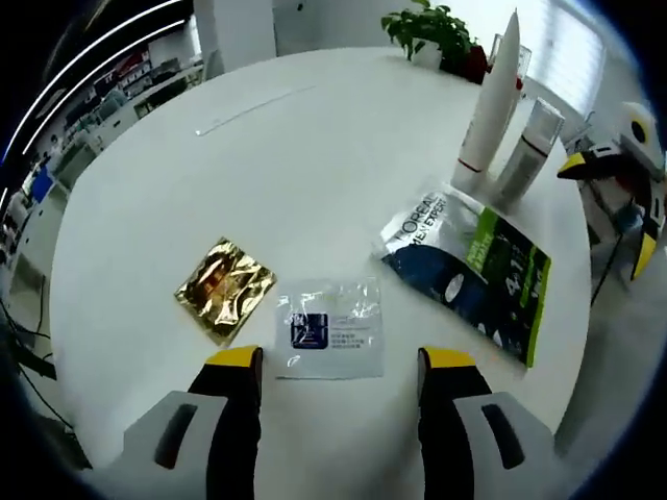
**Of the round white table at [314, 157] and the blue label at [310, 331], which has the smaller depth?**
The blue label.

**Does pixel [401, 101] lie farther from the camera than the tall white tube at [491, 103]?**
Yes.

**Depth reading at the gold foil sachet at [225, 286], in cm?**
14 centimeters.

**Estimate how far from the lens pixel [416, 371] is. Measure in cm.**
11 centimeters.

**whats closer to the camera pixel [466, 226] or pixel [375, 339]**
Pixel [375, 339].

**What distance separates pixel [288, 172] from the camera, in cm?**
20 centimeters.

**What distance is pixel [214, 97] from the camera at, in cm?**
39 centimeters.

